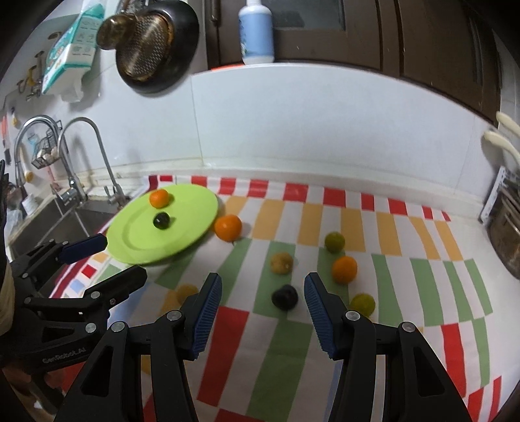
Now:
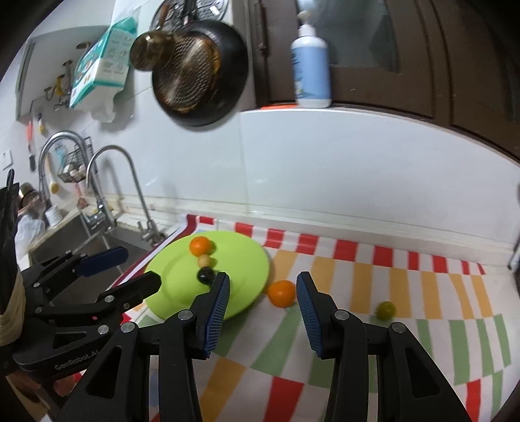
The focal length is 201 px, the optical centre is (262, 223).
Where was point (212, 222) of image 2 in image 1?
[171, 179]
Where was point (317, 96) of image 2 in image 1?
[260, 54]
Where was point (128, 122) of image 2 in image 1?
[95, 99]
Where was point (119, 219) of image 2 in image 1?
[89, 193]
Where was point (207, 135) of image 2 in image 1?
[164, 99]
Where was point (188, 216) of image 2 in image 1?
[150, 177]
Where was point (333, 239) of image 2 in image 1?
[282, 182]
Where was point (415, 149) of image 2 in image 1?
[358, 93]
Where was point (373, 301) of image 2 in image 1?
[322, 235]
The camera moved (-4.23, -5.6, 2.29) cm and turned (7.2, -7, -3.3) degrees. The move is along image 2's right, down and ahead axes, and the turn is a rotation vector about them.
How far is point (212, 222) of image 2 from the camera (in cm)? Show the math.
In image 1: (171, 179)
Lens distortion: too large to triangulate
Estimated depth ~ 43.7 cm
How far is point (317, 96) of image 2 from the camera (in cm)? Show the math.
In image 1: (260, 54)
Lens distortion: too large to triangulate
Estimated depth ~ 26.4 cm
